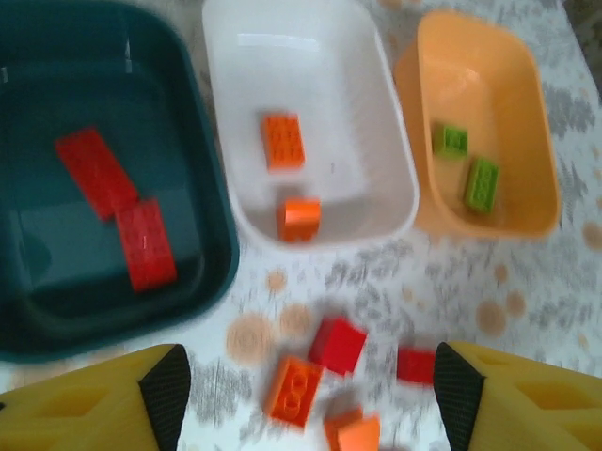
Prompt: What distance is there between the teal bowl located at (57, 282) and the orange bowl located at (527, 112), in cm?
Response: 49.1 cm

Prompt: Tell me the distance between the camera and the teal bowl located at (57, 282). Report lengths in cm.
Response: 26.6 cm

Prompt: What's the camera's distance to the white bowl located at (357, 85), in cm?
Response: 37.2 cm

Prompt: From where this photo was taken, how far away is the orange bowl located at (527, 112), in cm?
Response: 41.5 cm

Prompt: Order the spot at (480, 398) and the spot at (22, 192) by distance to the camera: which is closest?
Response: the spot at (480, 398)

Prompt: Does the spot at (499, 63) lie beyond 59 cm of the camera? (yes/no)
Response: no

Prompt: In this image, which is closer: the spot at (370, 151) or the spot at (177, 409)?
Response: the spot at (177, 409)

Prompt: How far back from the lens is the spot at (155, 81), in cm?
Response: 31.8 cm

